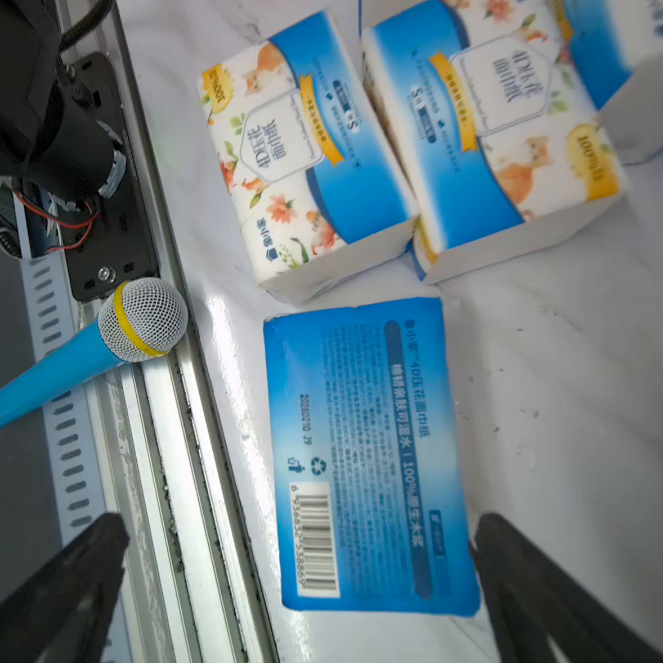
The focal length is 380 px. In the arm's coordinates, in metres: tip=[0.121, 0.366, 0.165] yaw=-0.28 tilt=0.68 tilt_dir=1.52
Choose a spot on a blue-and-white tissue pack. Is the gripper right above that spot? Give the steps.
Blue-and-white tissue pack: at (372, 519)
Where the gripper would land: (332, 478)
Gap right in the image ≈ 0.019 m
Gap up in the image ≈ -0.015 m
Image right, in the arm's axes = (cos(yaw), sin(yaw)) = (cos(-0.28), sin(-0.28)) = (0.961, -0.276)
Image up, in the arm's axes = (-sin(yaw), cos(yaw)) = (0.276, 0.961)
Move = gap right × image right + gap up × image up = 0.019 × (0.961, -0.276) + (-0.015) × (0.276, 0.961) = (0.014, -0.020) m
Goal = tip + move = (0.121, 0.366) + (0.014, -0.020) = (0.135, 0.346) m
Length of the move = √(0.014² + (-0.020)²) = 0.024 m
Lined up (within 0.02 m)? 0.024 ≥ 0.02, so no
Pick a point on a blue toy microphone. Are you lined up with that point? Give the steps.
Blue toy microphone: at (139, 327)
Where the gripper would land: (332, 478)
Gap right in the image ≈ -0.121 m
Gap up in the image ≈ 0.074 m
Image right, in the arm's axes = (cos(yaw), sin(yaw)) = (cos(-0.28), sin(-0.28)) = (0.961, -0.276)
Image up, in the arm's axes = (-sin(yaw), cos(yaw)) = (0.276, 0.961)
Move = gap right × image right + gap up × image up = -0.121 × (0.961, -0.276) + 0.074 × (0.276, 0.961) = (-0.096, 0.105) m
Goal = tip + move = (0.121, 0.366) + (-0.096, 0.105) = (0.025, 0.471) m
Length of the move = √((-0.096)² + 0.105²) = 0.142 m
Lined up (within 0.02 m)? 0.142 ≥ 0.02, so no
